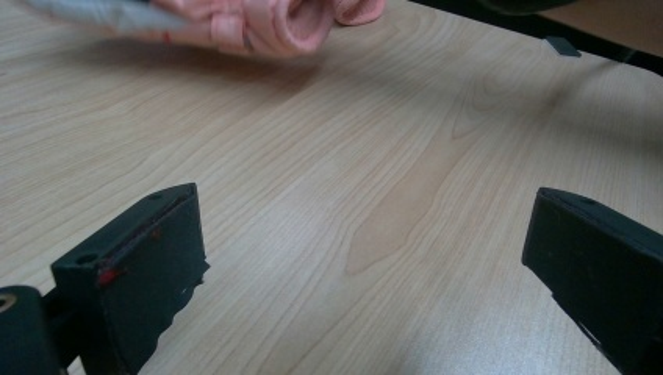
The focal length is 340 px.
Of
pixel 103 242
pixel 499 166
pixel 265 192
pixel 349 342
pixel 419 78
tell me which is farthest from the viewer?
pixel 419 78

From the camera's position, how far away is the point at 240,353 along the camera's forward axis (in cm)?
12.1

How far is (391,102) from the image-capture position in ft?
0.825

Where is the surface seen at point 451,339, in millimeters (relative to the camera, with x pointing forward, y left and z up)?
(130, -46, -59)

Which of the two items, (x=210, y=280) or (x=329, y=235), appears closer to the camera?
(x=210, y=280)

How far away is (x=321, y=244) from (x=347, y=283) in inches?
0.90

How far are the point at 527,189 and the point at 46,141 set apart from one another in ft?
0.912

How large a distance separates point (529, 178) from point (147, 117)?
0.239 metres

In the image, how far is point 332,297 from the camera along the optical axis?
0.457 feet

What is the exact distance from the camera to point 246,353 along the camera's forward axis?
0.398ft

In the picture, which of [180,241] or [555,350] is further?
[555,350]

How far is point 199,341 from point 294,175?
0.311ft

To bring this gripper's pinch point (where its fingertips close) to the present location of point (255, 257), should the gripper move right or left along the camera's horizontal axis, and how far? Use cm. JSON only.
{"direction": "left", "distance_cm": 4.3}

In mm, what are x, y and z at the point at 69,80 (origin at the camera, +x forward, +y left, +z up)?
(240, 187, 77)

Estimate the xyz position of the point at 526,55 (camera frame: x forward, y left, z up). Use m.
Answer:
(0.334, -0.192, 0.131)

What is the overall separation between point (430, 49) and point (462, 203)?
20.4 centimetres

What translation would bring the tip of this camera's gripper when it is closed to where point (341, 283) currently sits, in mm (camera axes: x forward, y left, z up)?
(30, 5, -33)

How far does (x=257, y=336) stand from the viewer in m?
0.126

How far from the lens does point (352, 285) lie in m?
0.144

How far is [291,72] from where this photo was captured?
27.2 cm

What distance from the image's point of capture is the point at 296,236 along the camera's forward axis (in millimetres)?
160

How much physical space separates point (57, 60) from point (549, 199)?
0.334 meters

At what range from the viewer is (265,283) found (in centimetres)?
14.1

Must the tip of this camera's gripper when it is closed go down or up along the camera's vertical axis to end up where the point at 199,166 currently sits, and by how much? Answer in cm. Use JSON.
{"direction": "up", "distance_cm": 1.9}

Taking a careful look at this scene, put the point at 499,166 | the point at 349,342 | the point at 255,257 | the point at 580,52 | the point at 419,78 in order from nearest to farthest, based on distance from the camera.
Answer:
the point at 349,342 < the point at 255,257 < the point at 499,166 < the point at 419,78 < the point at 580,52

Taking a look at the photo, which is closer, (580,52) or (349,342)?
(349,342)

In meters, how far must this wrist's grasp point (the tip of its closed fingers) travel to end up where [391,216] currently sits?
0.063
